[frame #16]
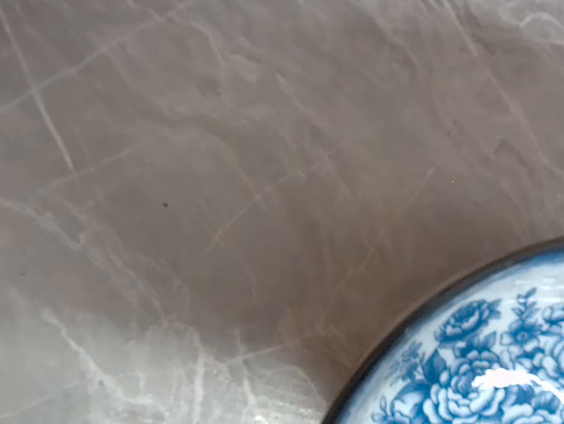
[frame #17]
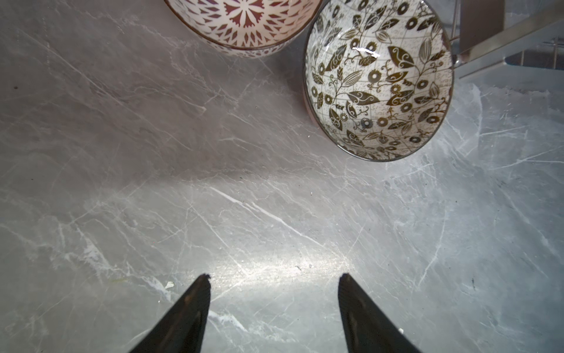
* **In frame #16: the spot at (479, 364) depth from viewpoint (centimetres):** 12.5
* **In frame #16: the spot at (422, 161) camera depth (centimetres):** 13.2
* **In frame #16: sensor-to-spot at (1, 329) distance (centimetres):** 13.9
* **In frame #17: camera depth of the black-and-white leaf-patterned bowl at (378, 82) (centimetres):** 18.6
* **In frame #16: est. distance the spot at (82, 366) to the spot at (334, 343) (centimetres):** 6.8
